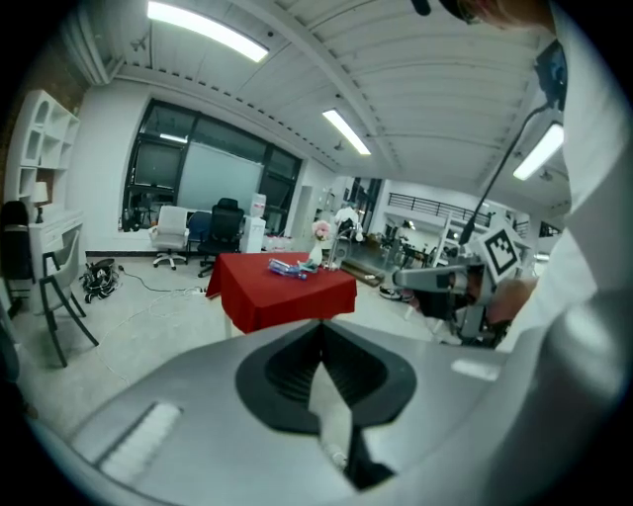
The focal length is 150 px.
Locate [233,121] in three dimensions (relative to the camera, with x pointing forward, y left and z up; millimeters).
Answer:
(2141, 1642, 2448)

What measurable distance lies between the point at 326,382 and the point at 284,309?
0.876 meters

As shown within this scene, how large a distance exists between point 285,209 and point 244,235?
1541 millimetres

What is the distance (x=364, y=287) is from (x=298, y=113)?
368.4 cm

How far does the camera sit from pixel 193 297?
1.343m

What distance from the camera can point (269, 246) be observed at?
3349 mm

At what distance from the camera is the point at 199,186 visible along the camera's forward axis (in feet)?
7.428

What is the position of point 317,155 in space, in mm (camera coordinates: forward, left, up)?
(3721, 22, 2512)

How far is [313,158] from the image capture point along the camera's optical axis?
3.793 meters

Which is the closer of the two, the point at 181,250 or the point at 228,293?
the point at 228,293

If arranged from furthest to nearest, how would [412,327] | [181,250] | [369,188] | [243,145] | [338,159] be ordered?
[369,188], [338,159], [243,145], [181,250], [412,327]

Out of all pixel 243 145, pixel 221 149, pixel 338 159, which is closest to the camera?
pixel 221 149

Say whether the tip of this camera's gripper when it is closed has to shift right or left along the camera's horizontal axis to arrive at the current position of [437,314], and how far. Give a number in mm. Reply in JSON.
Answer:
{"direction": "right", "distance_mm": 192}

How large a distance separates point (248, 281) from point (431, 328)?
9.017 ft

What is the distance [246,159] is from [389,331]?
407.6cm

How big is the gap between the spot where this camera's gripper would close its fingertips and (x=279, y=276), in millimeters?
760

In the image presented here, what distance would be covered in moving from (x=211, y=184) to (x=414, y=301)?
134.92 inches

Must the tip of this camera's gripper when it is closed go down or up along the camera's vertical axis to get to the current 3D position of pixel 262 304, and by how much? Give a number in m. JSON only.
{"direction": "down", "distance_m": 0.170}

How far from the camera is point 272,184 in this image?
11.369 feet

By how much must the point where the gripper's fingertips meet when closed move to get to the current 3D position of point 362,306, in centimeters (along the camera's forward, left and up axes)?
(212.5, -68.8, -90.1)

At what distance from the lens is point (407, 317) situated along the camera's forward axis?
6.727 ft

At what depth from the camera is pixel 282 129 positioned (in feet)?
8.883

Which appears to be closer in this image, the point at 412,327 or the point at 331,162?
the point at 412,327

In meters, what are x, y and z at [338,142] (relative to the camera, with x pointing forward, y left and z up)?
(3.032, -0.461, 2.419)

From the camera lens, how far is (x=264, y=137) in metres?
2.833

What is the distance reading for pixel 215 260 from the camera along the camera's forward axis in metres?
2.248
